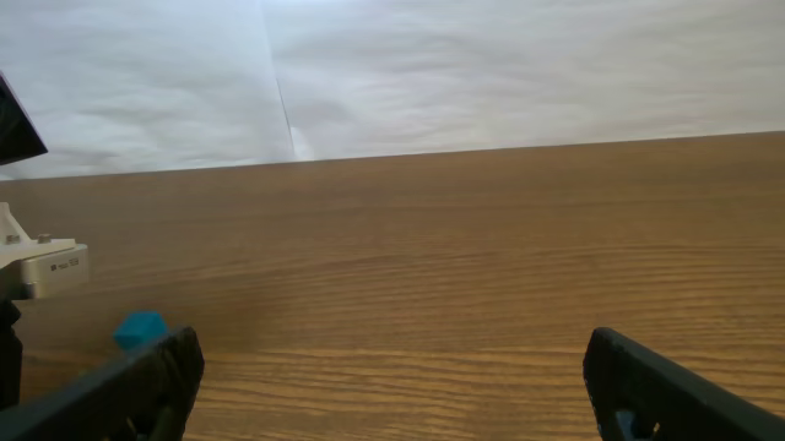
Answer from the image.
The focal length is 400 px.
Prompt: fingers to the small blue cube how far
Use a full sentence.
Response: Measured at the fingertips, my distance to the small blue cube is 31.6 centimetres.

